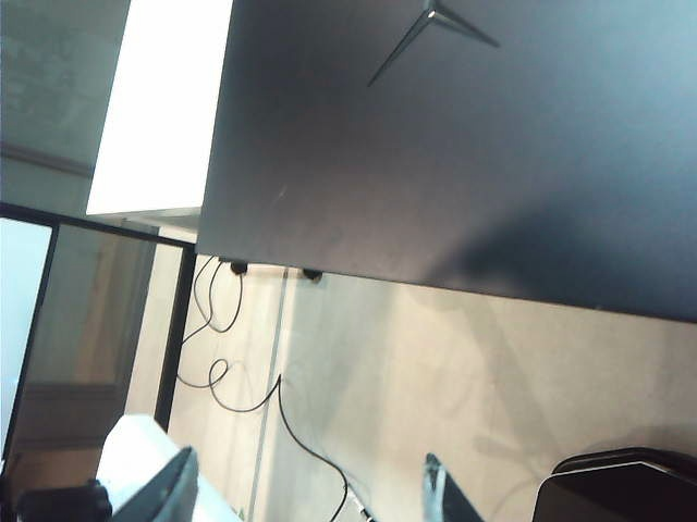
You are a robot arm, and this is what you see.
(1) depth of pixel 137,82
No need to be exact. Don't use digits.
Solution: fifty-five centimetres
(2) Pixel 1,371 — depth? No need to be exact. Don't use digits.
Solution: one hundred twelve centimetres
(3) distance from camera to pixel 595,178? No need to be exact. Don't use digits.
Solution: twelve centimetres
